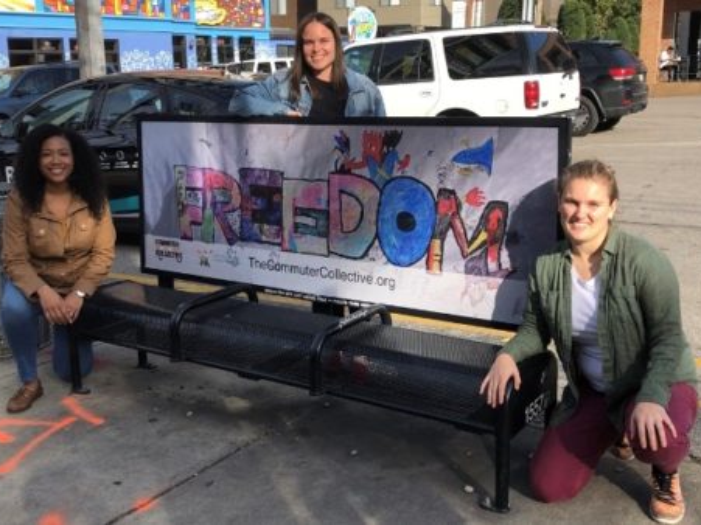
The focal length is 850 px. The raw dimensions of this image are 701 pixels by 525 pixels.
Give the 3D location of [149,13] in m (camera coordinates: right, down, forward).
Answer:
(-7.21, -8.97, 30.37)

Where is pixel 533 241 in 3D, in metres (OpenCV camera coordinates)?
(0.75, -0.09, 3.47)

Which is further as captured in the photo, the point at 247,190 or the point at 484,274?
the point at 247,190

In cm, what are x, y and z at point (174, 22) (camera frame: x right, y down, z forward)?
(-660, -903, 3175)

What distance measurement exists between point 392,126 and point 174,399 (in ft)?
5.62

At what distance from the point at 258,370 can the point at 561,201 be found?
1.49 meters

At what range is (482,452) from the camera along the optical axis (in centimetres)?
358

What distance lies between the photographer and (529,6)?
2614 cm

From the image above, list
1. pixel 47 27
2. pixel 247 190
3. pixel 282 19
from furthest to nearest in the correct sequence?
pixel 282 19 > pixel 47 27 > pixel 247 190

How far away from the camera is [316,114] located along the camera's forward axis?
4.22m

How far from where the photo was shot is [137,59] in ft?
98.8

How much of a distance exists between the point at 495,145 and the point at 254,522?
5.83 feet

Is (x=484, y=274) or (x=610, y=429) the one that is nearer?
(x=610, y=429)

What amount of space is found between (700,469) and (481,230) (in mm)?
1291

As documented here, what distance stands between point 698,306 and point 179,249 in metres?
3.40

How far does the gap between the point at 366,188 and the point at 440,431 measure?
3.81ft

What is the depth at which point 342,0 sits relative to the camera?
56091mm

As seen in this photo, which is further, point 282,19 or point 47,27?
point 282,19

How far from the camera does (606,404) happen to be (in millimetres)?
3054

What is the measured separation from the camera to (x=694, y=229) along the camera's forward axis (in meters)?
7.91

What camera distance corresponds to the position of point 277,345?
364 centimetres

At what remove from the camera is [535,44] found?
41.4ft

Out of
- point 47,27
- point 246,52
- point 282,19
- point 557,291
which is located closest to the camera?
point 557,291
